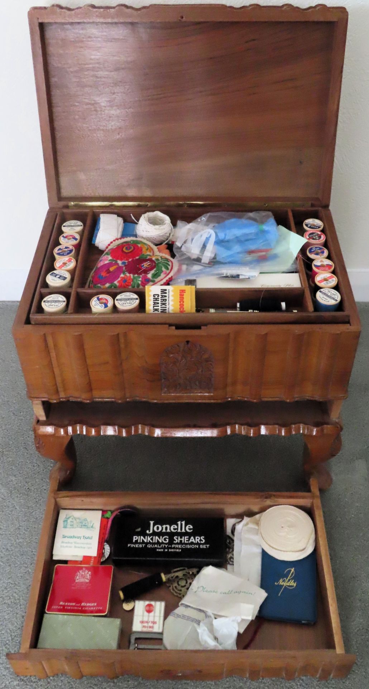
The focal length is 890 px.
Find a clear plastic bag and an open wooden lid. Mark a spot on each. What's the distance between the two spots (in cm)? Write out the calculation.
Clear plastic bag: pixel (226, 238), depth ≈ 136.6 cm
Open wooden lid: pixel (188, 101), depth ≈ 135.8 cm
Offset across the image ≈ 21.6 cm
Depth offset = 136.6 - 135.8 = 0.8 cm
Total distance = √(offset across the image² + depth offset²) = √(21.6² + 0.8²) = 21.6 cm
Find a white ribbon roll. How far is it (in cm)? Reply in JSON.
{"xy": [286, 533], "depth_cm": 134.7}
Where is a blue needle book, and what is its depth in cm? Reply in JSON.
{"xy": [289, 589], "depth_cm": 130.8}
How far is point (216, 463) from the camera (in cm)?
156.1
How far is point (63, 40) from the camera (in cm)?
131.9
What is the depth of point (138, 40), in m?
1.318
